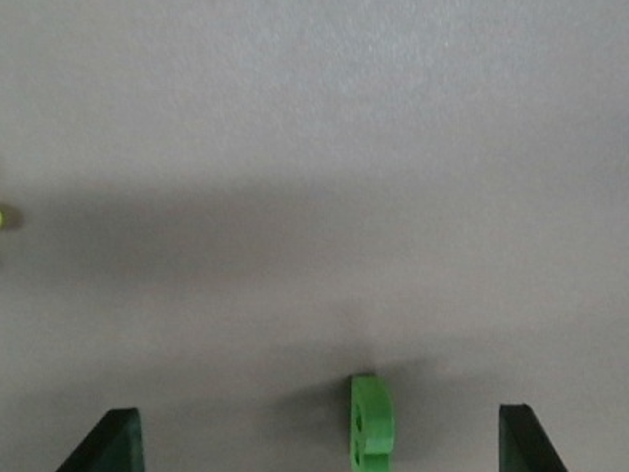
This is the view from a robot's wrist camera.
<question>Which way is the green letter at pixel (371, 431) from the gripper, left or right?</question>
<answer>Right, as far as I can tell.</answer>
